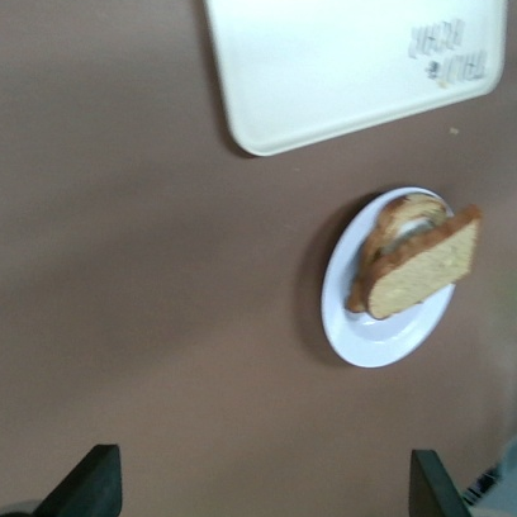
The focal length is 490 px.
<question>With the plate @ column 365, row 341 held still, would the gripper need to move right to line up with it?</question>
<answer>Yes.</answer>
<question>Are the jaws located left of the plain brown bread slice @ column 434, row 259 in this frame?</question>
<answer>Yes.</answer>
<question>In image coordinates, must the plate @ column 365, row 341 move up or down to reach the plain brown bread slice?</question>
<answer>Up.</answer>
